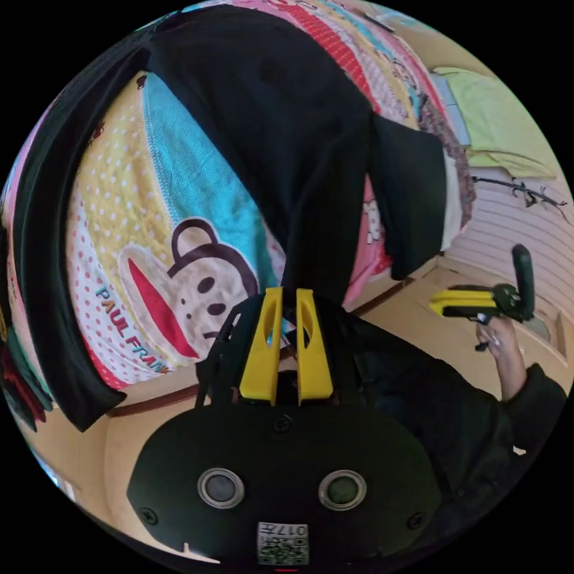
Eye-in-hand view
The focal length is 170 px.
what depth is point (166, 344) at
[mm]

184 mm

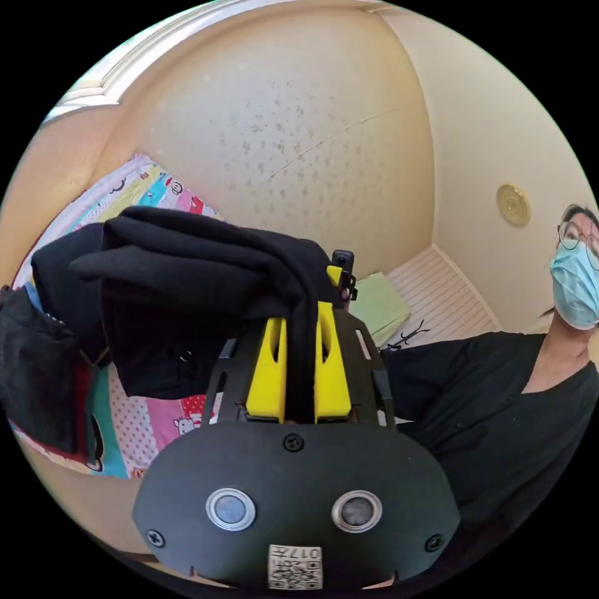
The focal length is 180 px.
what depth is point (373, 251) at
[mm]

2363 mm

